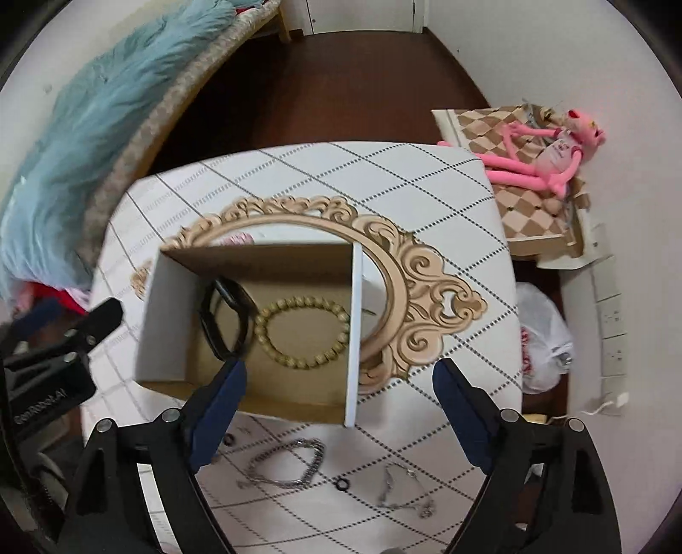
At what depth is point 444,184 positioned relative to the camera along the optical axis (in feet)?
0.864

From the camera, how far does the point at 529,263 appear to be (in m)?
0.619

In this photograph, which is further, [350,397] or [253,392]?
[253,392]

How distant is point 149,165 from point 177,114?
0.597ft

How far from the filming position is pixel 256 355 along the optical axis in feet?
0.746

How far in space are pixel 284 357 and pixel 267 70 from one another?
1.727 m

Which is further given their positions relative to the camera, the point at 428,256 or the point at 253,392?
the point at 428,256

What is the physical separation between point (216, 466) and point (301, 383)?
134 millimetres

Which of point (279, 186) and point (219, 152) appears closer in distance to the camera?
point (279, 186)

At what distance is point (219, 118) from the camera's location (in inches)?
40.07

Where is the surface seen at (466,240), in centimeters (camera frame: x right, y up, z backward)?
(12.9, 4.9, -24.1)

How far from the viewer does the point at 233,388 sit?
9.6 cm

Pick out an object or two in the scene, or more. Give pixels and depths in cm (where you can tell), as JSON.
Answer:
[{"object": "table", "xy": [426, 188], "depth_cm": 26.3}, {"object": "thinner silver chain", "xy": [405, 490]}, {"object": "small black ring", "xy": [342, 485]}, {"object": "beaded bracelet", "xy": [299, 333]}, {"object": "black bracelet", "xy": [222, 320]}, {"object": "cardboard box", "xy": [166, 315], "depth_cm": 20.4}]

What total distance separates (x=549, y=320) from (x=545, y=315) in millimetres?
15

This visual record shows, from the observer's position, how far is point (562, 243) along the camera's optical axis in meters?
0.449

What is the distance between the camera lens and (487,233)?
24.1 centimetres

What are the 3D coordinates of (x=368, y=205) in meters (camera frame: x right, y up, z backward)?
(0.031, 0.087, -0.263)

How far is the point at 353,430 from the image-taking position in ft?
0.666
